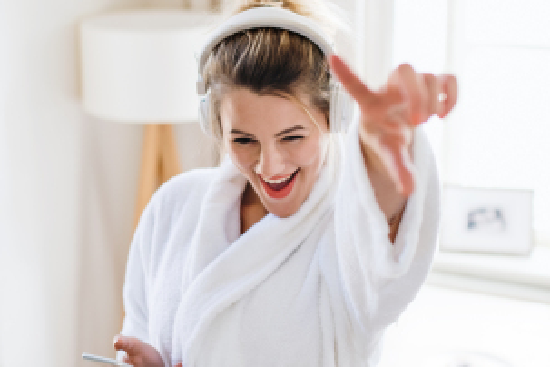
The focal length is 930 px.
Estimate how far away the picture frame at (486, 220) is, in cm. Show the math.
Edges: (440, 222), (532, 221)
Real size ≈ 27.8 cm
Apparent size = √((532 − 440)² + (222 − 221)²) = 92 px
Distance from the camera = focal length × real size ÷ apparent size = 930 × 27.8 ÷ 92 = 281.0 cm
